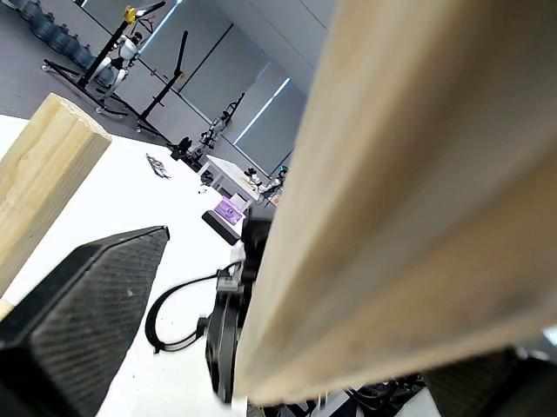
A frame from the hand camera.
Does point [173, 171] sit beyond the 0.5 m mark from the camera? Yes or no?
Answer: yes
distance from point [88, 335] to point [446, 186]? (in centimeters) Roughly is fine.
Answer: 9 cm
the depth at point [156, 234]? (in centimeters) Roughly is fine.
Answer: 9 cm
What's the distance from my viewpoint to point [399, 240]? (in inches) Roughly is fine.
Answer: 3 in
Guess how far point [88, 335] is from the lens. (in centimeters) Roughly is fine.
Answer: 6 cm
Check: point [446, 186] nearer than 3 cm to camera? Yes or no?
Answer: no
